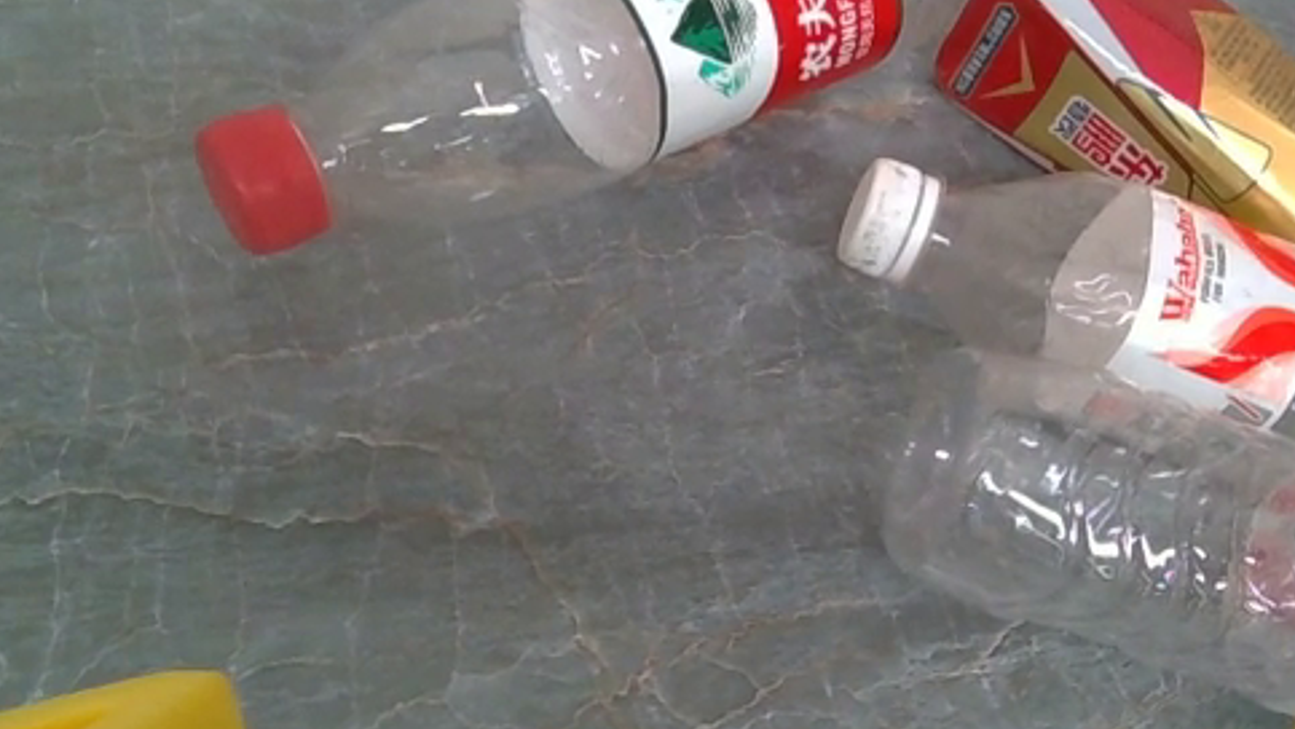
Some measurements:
Between the red cap at pixel (x=258, y=159) and the white-capped bottle at pixel (x=1084, y=269), which has the larger pixel column number, counting from the image's left edge: the red cap at pixel (x=258, y=159) or the white-capped bottle at pixel (x=1084, y=269)?
the white-capped bottle
To slide the white-capped bottle at pixel (x=1084, y=269) away from the red cap at pixel (x=258, y=159), which way do I push it, left or right, from the camera's view?
right
If this photo were printed and then turned round through a full circle, which side would the white cap at pixel (x=894, y=202) be on, left or right?
right
